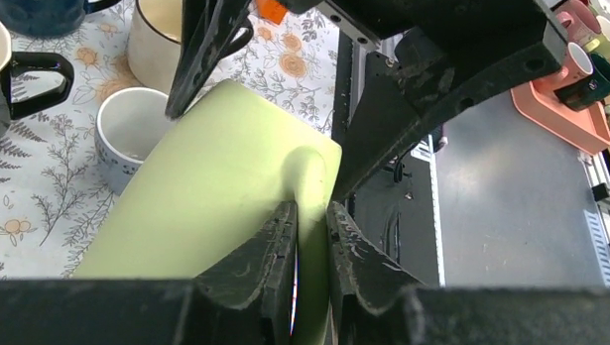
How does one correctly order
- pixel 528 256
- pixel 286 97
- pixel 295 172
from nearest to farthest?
pixel 295 172 → pixel 286 97 → pixel 528 256

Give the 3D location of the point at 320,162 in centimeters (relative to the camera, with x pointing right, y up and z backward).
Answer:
(0.6, 0.4, -15.2)

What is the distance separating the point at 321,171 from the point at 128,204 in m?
0.071

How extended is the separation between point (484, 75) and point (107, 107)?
266 millimetres

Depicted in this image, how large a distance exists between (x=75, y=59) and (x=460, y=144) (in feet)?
1.696

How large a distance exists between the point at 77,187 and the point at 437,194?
16.57 inches

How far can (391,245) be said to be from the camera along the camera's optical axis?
19.32 inches

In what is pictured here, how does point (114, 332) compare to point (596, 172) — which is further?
point (596, 172)

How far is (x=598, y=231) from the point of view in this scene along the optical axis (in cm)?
71.3

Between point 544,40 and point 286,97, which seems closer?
point 544,40

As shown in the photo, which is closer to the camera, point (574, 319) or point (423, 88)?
point (574, 319)

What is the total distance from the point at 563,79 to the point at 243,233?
0.786 metres

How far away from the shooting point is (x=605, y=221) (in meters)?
0.735

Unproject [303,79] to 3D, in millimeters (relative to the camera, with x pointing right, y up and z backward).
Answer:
(-2, 121, -553)

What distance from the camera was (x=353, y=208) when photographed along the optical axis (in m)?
0.490

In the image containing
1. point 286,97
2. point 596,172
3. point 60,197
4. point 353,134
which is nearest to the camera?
point 353,134

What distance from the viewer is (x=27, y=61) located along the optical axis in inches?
11.45

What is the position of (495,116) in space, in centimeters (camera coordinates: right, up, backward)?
(32.9, 9.7, -72.1)

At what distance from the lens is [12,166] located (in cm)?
35.3

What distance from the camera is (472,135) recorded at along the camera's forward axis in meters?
0.664

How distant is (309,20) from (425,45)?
439mm

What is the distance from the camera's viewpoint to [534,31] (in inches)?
6.52

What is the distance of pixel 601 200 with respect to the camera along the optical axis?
0.749 meters
